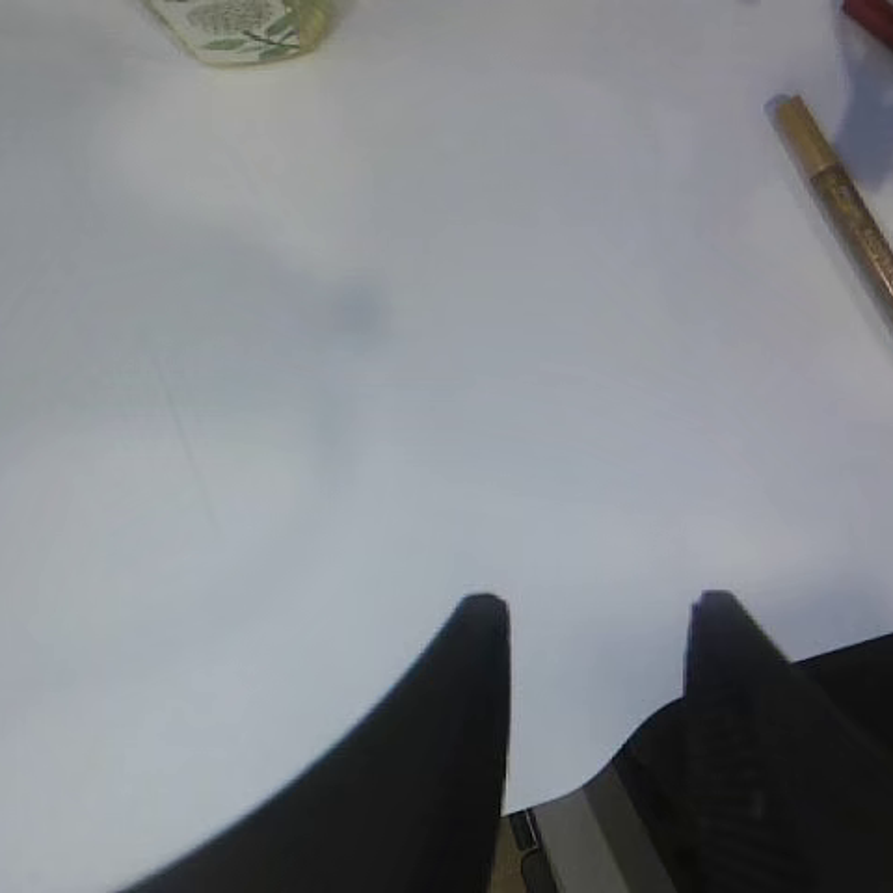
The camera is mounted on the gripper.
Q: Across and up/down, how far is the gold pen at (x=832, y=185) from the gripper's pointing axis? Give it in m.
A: right by 0.098, then up by 0.027
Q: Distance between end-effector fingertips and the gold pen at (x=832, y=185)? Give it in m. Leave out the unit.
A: 0.302
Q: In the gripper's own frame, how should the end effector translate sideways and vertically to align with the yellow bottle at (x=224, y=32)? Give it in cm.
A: left by 13.2, then up by 8.3
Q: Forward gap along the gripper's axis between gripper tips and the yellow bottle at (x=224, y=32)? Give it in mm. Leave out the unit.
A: 253
